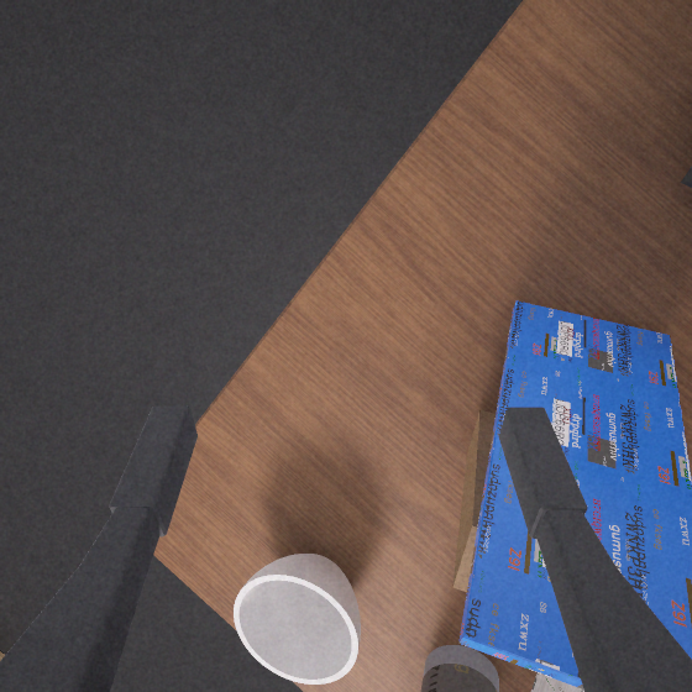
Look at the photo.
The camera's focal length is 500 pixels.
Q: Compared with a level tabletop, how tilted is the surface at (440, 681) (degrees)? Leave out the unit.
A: 90
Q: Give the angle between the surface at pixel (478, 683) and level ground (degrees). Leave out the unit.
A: 90
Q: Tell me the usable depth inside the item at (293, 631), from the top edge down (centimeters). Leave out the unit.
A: 4.3
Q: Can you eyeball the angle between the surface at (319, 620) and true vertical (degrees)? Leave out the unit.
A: 34
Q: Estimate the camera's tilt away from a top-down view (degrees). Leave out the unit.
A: 23
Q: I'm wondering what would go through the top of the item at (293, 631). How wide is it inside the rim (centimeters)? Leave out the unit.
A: 7.8
